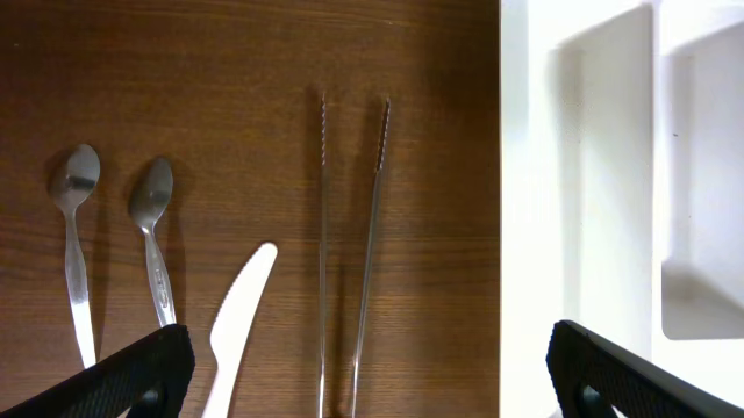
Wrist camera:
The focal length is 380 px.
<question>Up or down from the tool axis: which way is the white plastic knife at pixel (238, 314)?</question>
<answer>down</answer>
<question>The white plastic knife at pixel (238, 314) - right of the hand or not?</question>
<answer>no</answer>
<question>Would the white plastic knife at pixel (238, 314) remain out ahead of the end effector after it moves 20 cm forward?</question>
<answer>no</answer>
